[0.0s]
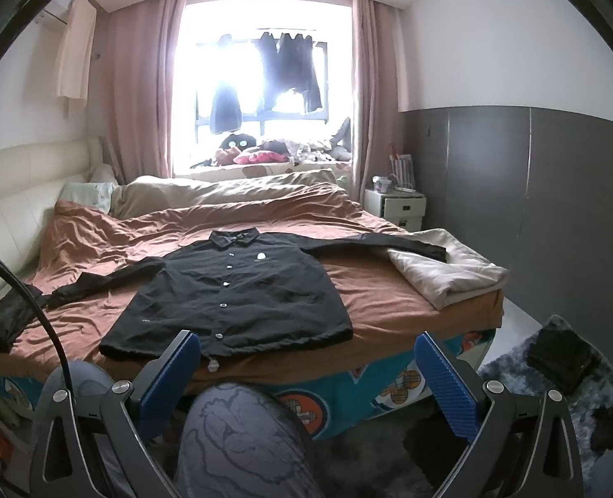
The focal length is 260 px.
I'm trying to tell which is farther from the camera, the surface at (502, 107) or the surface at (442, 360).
surface at (502, 107)
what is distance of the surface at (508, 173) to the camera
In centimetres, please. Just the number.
126.7
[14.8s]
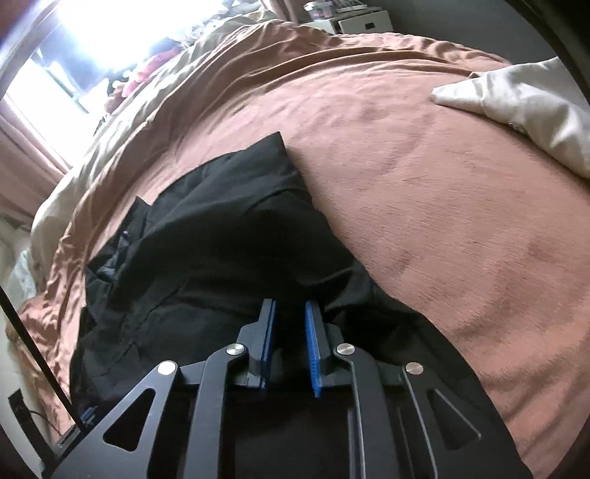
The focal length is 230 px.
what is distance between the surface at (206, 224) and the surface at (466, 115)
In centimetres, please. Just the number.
29.4
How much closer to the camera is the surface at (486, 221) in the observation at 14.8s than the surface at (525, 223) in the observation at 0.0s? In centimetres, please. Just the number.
106.2
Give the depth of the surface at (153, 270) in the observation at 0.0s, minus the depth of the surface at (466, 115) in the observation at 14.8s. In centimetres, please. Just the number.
41.8
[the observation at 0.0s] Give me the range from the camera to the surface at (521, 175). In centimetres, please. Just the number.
115.4
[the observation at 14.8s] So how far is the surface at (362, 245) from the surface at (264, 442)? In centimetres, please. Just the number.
15.7
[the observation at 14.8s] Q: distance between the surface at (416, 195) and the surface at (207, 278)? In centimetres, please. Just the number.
17.9
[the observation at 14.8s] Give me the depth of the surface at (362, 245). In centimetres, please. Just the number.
17.2
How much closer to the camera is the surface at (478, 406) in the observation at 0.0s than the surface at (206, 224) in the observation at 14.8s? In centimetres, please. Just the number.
10.8
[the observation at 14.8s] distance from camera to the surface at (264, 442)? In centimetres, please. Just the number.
10.6
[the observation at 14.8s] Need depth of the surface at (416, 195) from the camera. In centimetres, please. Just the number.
16.8
